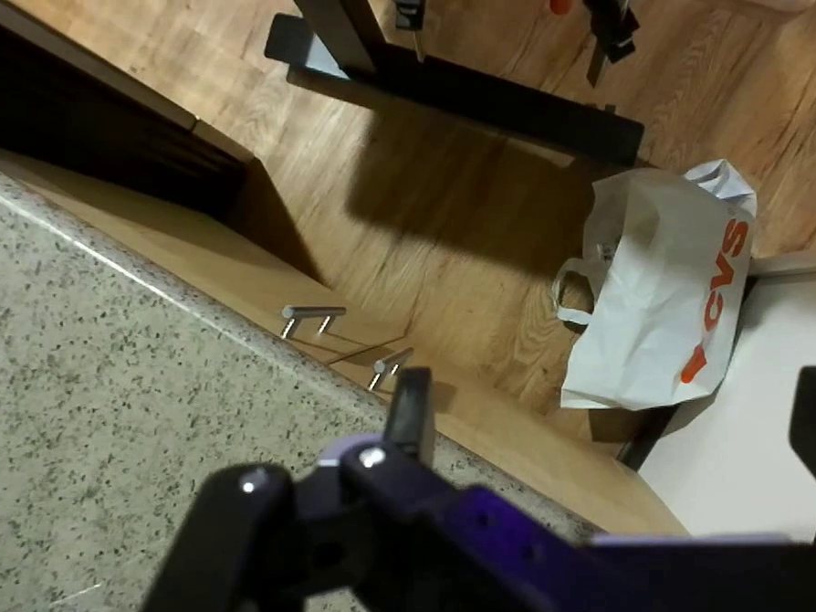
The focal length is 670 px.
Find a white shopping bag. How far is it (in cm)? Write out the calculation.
Position in the image: (658, 310)
Edge pixels: (650, 408), (656, 169)
Size in the image = sqrt((656 - 650)**2 + (408 - 169)**2) = 239 px
True size ~ 34.3 cm
Distance from the camera = focal length * true size / size in the image = 670 * 34.3 / 239 = 96.2 cm
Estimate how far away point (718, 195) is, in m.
1.03
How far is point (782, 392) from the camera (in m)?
0.84
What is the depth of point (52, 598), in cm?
39.9
